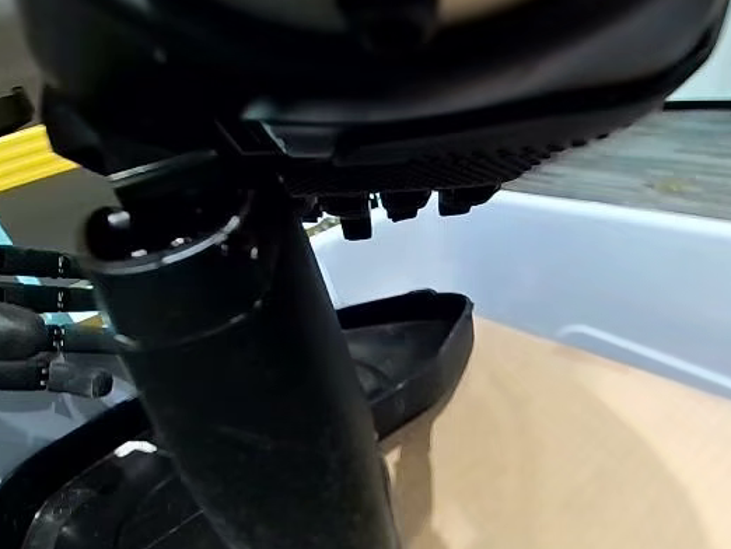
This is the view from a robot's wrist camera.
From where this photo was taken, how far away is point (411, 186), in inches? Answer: Around 3.0 in.
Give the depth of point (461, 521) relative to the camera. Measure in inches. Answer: Around 6.2 in.
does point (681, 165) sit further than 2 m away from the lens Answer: No.
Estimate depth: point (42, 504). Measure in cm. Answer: Around 23.0 cm.
